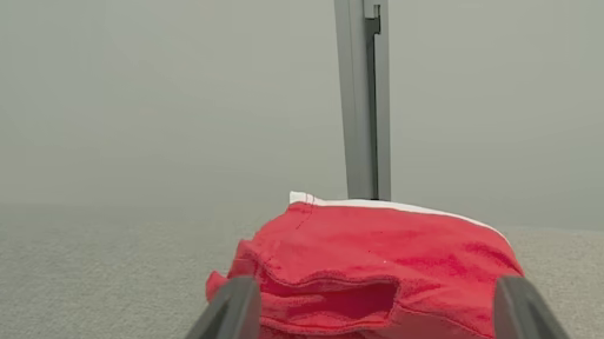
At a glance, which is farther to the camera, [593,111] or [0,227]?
[593,111]

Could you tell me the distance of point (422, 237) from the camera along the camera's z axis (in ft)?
1.075

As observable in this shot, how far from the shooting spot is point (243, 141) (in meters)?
0.882

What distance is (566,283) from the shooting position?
35.0cm

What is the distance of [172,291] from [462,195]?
0.527 meters

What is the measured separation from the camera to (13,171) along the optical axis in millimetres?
1021

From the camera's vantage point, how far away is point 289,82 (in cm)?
83.0

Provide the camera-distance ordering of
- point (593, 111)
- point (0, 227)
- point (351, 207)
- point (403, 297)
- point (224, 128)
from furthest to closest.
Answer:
point (224, 128)
point (593, 111)
point (0, 227)
point (351, 207)
point (403, 297)

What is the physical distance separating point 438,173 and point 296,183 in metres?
0.210

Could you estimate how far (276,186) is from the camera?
887 millimetres

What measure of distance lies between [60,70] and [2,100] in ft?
0.413

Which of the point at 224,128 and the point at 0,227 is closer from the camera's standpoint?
the point at 0,227

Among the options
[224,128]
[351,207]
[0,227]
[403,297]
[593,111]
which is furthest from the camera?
[224,128]

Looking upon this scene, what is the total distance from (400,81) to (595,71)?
0.795 ft

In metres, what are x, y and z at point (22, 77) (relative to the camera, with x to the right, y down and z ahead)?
(-0.421, -0.136, 0.951)

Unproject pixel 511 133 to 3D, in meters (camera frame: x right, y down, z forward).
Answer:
(0.276, -0.048, 0.753)

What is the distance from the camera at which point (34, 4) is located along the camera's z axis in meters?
0.900

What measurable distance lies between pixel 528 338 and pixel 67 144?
0.974m

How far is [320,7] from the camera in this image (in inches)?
30.79

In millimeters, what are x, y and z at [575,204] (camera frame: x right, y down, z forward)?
(370, 46, 755)

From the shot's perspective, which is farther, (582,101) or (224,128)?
(224,128)

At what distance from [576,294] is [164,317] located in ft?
0.821

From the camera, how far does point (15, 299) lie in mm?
386
